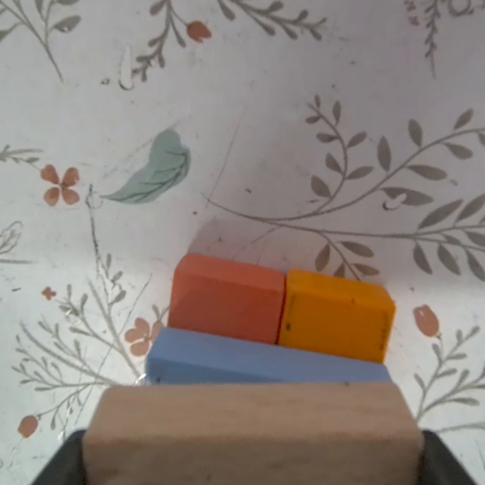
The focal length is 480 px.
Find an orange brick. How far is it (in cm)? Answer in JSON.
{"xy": [224, 295], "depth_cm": 12.4}
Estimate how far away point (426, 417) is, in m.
0.142
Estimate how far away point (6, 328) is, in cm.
14.8
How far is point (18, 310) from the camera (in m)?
0.146
